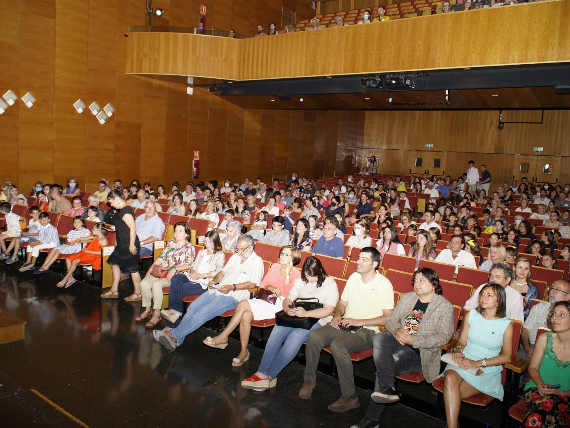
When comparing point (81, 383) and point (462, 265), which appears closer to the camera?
point (81, 383)

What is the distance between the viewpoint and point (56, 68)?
12.0 m

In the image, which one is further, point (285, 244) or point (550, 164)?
point (550, 164)

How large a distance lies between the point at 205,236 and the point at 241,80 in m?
9.54

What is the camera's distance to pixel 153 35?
1312cm

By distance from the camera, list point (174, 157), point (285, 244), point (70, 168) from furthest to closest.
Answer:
point (174, 157)
point (70, 168)
point (285, 244)

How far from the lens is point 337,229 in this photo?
640 centimetres

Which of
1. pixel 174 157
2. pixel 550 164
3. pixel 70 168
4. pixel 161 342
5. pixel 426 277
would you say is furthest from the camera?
pixel 550 164

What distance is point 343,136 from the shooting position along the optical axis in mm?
21835

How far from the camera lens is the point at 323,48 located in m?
12.0

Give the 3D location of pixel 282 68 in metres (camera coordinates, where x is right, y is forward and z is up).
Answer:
(-0.07, 12.73, 4.03)

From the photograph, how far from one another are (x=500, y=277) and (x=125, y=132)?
39.6 ft

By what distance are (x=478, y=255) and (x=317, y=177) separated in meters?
14.7

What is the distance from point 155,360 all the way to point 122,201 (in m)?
2.45

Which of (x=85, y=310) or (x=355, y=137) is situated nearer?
(x=85, y=310)

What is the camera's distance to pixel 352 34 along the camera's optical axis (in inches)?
451

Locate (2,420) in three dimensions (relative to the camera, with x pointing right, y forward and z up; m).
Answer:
(-1.78, 2.90, -1.30)

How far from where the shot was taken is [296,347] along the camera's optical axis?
3.98 metres

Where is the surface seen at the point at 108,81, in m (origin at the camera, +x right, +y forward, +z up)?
(-5.03, 13.10, 3.76)

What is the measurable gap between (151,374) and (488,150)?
59.5ft

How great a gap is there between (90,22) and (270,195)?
6.85 m

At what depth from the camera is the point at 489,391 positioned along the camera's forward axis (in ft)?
10.9

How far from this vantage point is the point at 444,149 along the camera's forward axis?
65.7 ft
